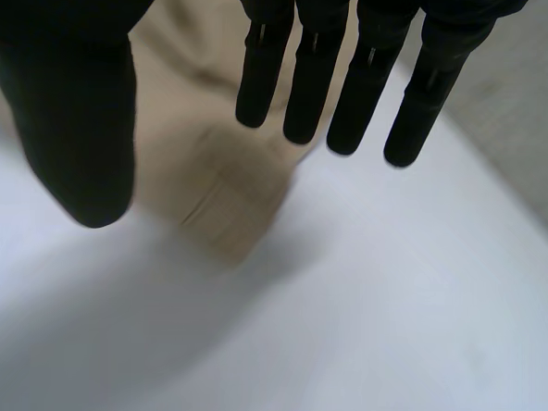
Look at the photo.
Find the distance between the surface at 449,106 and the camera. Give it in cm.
61.3 centimetres

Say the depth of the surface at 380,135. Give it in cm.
42.0 centimetres

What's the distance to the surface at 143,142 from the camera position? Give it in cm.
22.4 centimetres

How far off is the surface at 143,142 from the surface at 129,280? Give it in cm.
9.0 centimetres

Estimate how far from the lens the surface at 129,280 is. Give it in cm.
17.9 centimetres

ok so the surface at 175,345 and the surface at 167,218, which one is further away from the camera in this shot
The surface at 167,218

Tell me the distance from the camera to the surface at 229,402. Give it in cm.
17.2 centimetres

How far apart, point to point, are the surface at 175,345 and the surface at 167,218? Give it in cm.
7.0 centimetres

